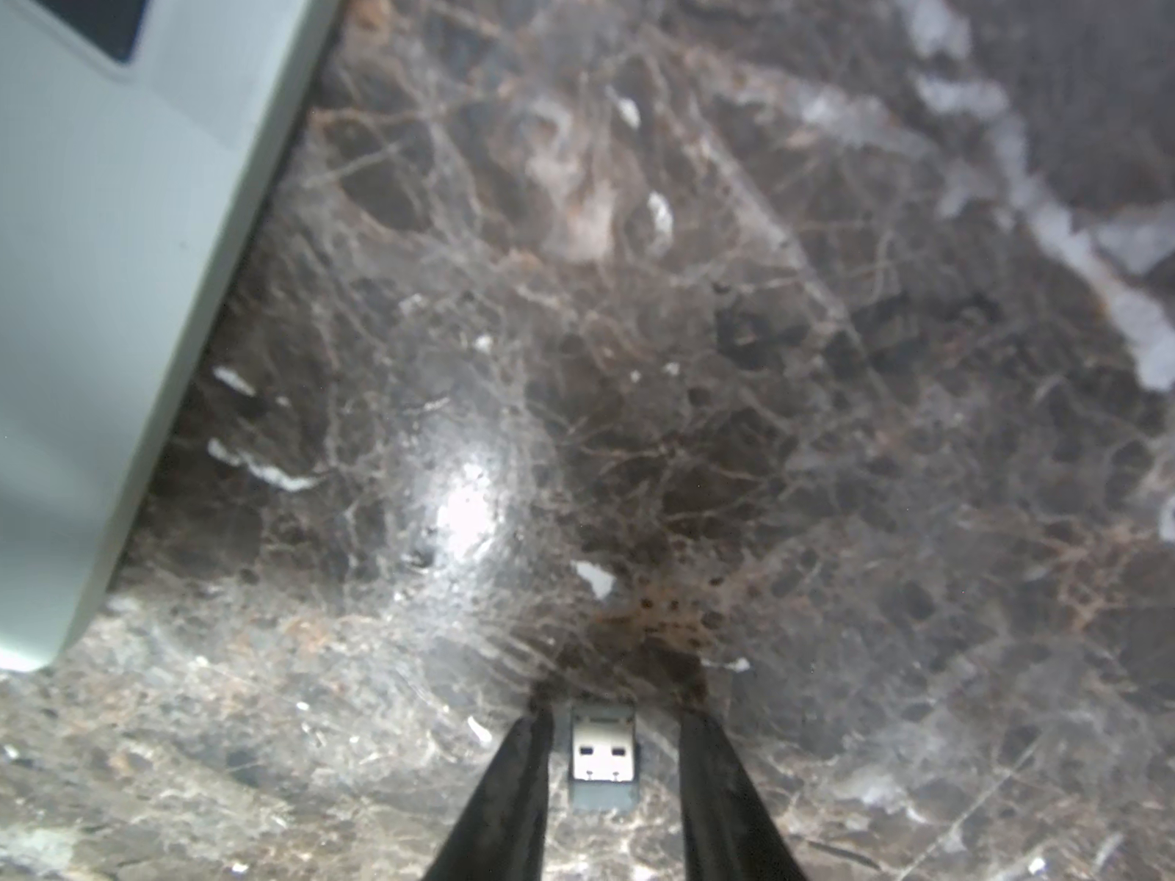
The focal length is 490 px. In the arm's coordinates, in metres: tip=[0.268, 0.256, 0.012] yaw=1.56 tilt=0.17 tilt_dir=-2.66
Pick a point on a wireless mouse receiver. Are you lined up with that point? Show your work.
Wireless mouse receiver: pixel (601, 756)
Where the gripper would land: (609, 735)
Offset right in the image ≈ -0.001 m
Offset up in the image ≈ -0.005 m
Image right, in the arm's axes = (cos(yaw), sin(yaw)) = (cos(1.56), sin(1.56)) = (0.011, 1.000)
Image up, in the arm's axes = (-sin(yaw), cos(yaw)) = (-1.000, 0.011)
Move = offset right * image right + offset up * image up = -0.001 * (0.011, 1.000) + (-0.005) * (-1.000, 0.011) = (0.005, -0.001) m
Target = tip + move = (0.268, 0.256) + (0.005, -0.001) = (0.273, 0.255) m
Distance to move = sqrt(0.005^2 + (-0.001)^2) = 0.005 m
Lined up (within 0.02 m)? 0.005 < 0.02, so yes
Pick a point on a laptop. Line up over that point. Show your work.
Laptop: pixel (62, 304)
Where the gripper would land: (609, 735)
Offset right in the image ≈ -0.073 m
Offset up in the image ≈ 0.074 m
Image right, in the arm's axes = (cos(yaw), sin(yaw)) = (cos(1.56), sin(1.56)) = (0.011, 1.000)
Image up, in the arm's axes = (-sin(yaw), cos(yaw)) = (-1.000, 0.011)
Move = offset right * image right + offset up * image up = -0.073 * (0.011, 1.000) + 0.074 * (-1.000, 0.011) = (-0.075, -0.072) m
Target = tip + move = (0.268, 0.256) + (-0.075, -0.072) = (0.193, 0.184) m
Distance to move = sqrt((-0.075)^2 + (-0.072)^2) = 0.104 m
Lined up already (within 0.02 m)? 0.104 >= 0.02, so no
